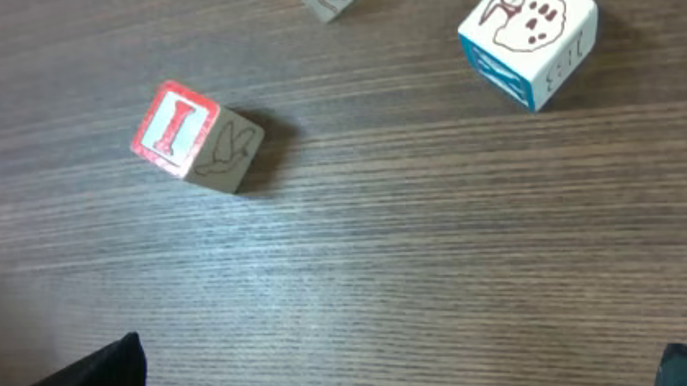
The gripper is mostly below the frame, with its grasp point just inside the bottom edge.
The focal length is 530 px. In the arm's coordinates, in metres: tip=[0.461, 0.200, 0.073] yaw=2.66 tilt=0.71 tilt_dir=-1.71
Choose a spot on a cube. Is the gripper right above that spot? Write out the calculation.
Cube: pixel (197, 138)
Going straight down, the gripper lands at: (471, 340)
Gap right in the image ≈ -0.089 m
Gap up in the image ≈ 0.067 m
Image right, in the arm's axes = (cos(yaw), sin(yaw)) = (cos(2.66), sin(2.66)) = (-0.886, 0.463)
Image up, in the arm's axes = (-sin(yaw), cos(yaw)) = (-0.463, -0.886)
Move = gap right × image right + gap up × image up = -0.089 × (-0.886, 0.463) + 0.067 × (-0.463, -0.886) = (0.048, -0.101) m
New position = tip + move = (0.461, 0.200) + (0.048, -0.101) = (0.509, 0.099) m
Distance to move = √(0.048² + (-0.101)²) = 0.112 m
Lined up (within 0.02 m)? 0.112 ≥ 0.02, so no
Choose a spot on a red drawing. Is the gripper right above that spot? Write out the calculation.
Red drawing: pixel (530, 30)
Going straight down, the gripper lands at: (471, 340)
Gap right in the image ≈ 0.025 m
Gap up in the image ≈ 0.091 m
Image right, in the arm's axes = (cos(yaw), sin(yaw)) = (cos(2.66), sin(2.66)) = (-0.886, 0.463)
Image up, in the arm's axes = (-sin(yaw), cos(yaw)) = (-0.463, -0.886)
Move = gap right × image right + gap up × image up = 0.025 × (-0.886, 0.463) + 0.091 × (-0.463, -0.886) = (-0.064, -0.069) m
New position = tip + move = (0.461, 0.200) + (-0.064, -0.069) = (0.397, 0.131) m
Distance to move = √((-0.064)² + (-0.069)²) = 0.094 m
Lined up (within 0.02 m)? 0.094 ≥ 0.02, so no
